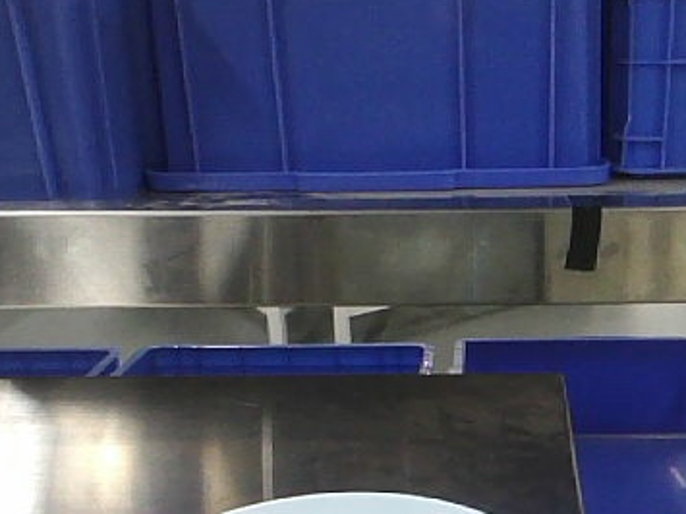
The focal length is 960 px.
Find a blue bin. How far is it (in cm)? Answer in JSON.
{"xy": [315, 74], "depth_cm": 72.3}
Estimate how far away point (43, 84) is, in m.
0.625
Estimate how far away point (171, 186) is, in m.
0.733
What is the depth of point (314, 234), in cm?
57.7
